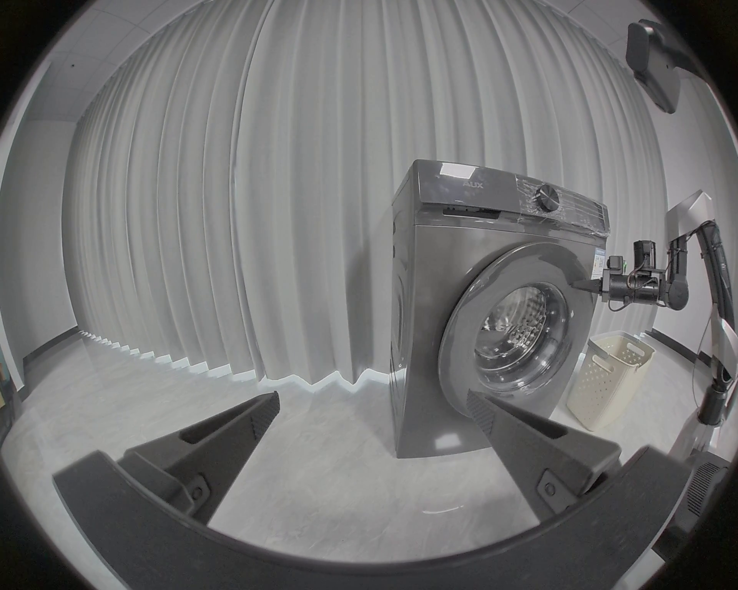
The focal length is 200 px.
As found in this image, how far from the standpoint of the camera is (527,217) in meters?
0.319

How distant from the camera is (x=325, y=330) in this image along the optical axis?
2.880 ft

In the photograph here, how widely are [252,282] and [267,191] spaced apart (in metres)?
0.383

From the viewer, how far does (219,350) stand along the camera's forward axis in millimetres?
910

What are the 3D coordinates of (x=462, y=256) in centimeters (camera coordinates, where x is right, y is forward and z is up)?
(17.9, 35.4, 7.2)

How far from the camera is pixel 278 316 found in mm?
854

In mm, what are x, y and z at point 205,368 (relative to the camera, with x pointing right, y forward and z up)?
(-976, 945, -446)

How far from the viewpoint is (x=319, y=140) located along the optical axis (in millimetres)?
619

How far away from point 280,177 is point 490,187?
70.4cm

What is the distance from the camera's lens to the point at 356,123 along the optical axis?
64.1 cm

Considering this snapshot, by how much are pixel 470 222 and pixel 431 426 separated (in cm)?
52.9

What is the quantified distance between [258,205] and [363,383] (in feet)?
3.095

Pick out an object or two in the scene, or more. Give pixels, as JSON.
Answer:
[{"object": "cream laundry basket", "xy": [612, 377]}]

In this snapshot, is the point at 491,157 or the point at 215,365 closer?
the point at 491,157

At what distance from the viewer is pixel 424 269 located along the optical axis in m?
0.364

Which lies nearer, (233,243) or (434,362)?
(434,362)

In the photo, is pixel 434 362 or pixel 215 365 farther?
pixel 215 365

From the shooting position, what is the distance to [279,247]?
29.35 inches
